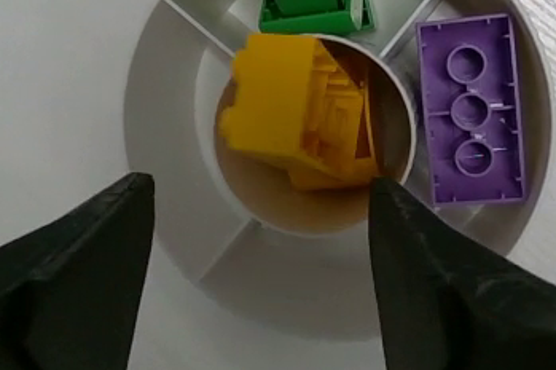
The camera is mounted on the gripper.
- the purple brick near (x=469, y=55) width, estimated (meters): 0.031
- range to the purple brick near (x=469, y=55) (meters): 0.213
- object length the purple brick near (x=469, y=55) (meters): 0.061
